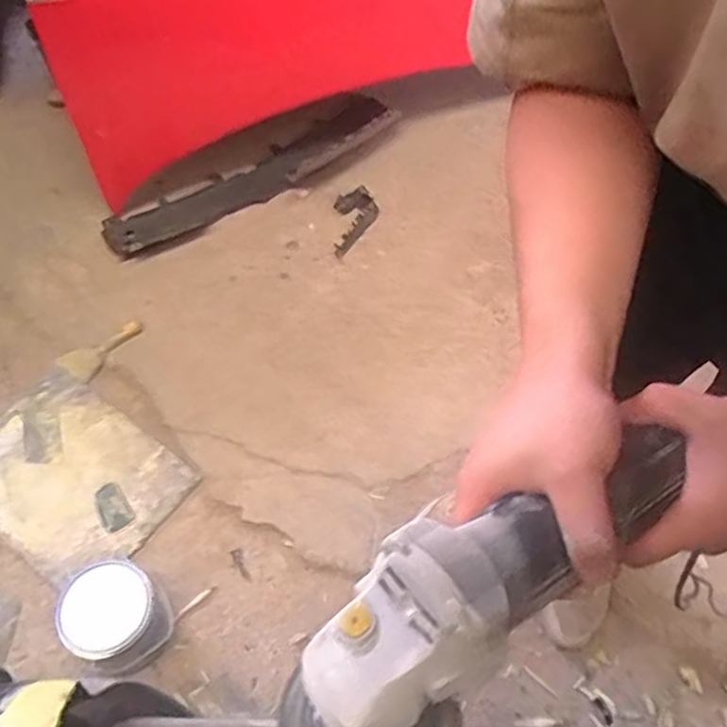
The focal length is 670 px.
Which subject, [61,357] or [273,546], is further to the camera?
[61,357]

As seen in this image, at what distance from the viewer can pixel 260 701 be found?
1.20 meters

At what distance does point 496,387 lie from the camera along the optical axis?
149.6 centimetres

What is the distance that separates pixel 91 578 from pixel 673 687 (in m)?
1.04

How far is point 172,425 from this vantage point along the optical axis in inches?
58.32

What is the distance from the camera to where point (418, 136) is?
6.499ft

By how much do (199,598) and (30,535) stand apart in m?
0.36

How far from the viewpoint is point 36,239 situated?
5.659ft

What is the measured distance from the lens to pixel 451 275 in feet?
5.70

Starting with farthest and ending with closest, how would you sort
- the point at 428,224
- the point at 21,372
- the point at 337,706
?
the point at 428,224 > the point at 21,372 > the point at 337,706

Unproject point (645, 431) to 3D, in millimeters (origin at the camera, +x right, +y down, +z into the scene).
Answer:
(158, 38, 376)

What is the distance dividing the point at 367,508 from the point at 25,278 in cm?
102.9

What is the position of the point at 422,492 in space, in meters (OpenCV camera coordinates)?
(0.121, 0.263, 1.374)

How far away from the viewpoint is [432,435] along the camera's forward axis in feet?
4.71

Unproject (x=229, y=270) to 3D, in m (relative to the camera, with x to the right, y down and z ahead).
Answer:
(-0.329, -0.229, 1.655)

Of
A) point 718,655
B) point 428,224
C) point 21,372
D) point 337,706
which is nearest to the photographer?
point 337,706

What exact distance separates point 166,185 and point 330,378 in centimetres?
71.8

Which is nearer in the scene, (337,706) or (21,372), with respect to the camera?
(337,706)

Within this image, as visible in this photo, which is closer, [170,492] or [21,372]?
[170,492]

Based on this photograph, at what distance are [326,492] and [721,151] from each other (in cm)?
115.2

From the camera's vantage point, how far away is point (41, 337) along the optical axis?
158.7cm

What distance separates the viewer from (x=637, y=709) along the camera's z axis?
1.19 meters

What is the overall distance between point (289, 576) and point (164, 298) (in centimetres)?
72.0
